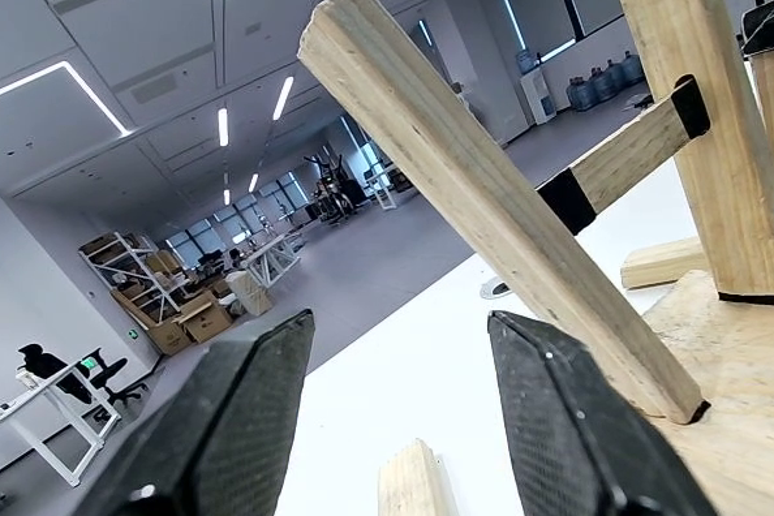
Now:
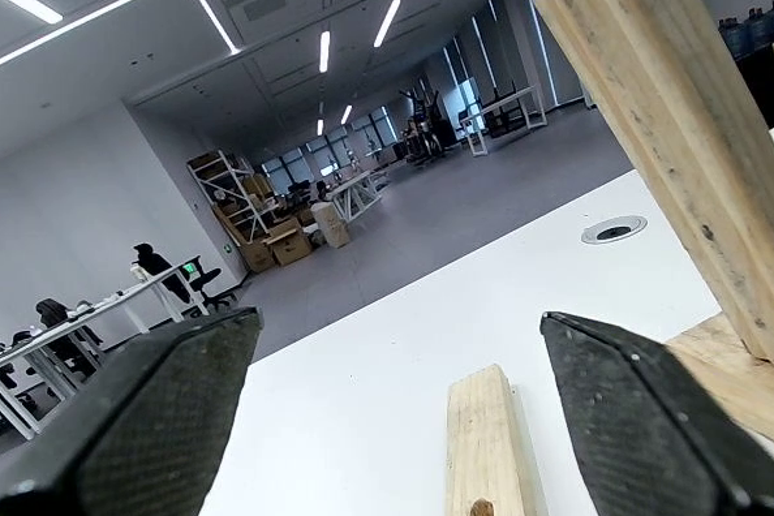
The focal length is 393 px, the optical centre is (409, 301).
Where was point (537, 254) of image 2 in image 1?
[446, 314]
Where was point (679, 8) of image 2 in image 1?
[488, 162]
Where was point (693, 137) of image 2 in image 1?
[521, 251]
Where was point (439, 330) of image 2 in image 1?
[365, 405]
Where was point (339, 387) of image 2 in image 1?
hidden
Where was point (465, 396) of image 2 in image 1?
[393, 479]
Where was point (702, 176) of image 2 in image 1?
[536, 277]
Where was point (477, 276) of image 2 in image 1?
[396, 342]
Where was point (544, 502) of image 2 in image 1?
out of view
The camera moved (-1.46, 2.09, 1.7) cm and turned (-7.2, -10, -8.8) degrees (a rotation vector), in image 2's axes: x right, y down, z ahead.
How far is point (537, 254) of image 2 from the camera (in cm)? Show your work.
Same point in image 1: (446, 314)
Lens distortion: small
Corrected for the turn = (446, 314) rotated by (7.2, 10, 8.8) degrees = (518, 275)
Parallax in y = 275 - 254 = 21 px
Pixels from centre = 275 - 301 = -26 px
Depth = (focal length * move down - pixels from centre * move ahead) / parallax = (393 * 2.09 - (-26) * 1.7) / 21 = (821.37 - (-44.2)) / 21 = 865.57 / 21 = 41.2 cm
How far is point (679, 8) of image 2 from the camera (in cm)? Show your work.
Same point in image 1: (488, 162)
Lens distortion: small
Corrected for the turn = (488, 162) rotated by (7.2, 10, 8.8) degrees = (597, 115)
Parallax in y = 115 - 8 = 107 px
Pixels from centre = 115 - 301 = -186 px
Depth = (focal length * move down - pixels from centre * move ahead) / parallax = (393 * 2.09 - (-186) * 1.7) / 107 = (821.37 - (-316.2)) / 107 = 1137.57 / 107 = 10.6 cm
